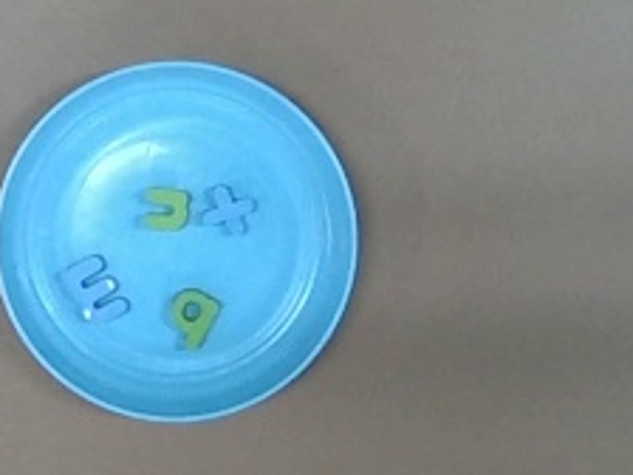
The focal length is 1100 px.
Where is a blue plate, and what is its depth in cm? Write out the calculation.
Location: (278, 318)
Endpoints: (175, 63), (175, 422)
Span in pixels = 422 - 63 = 359 px
Actual span ~ 19.9 cm
Distance from the camera = focal length * actual span / span in pixels = 1100 * 19.9 / 359 = 61.0 cm
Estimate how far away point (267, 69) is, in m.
0.622
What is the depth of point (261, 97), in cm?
60.2
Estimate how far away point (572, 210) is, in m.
0.630
